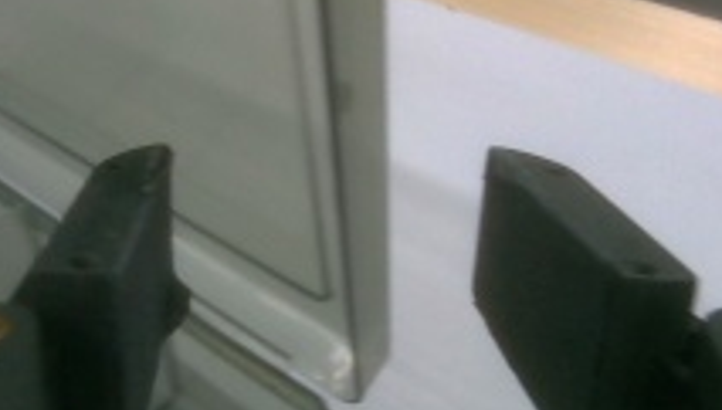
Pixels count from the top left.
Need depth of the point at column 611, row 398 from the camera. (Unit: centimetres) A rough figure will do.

8 centimetres.

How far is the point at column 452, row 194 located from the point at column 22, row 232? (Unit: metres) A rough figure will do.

0.14 metres.

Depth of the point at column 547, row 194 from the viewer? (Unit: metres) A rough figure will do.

0.09 metres.

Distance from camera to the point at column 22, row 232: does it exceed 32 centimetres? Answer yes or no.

No.

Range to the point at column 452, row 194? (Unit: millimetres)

251 millimetres.

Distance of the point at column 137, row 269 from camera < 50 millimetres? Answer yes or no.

No.

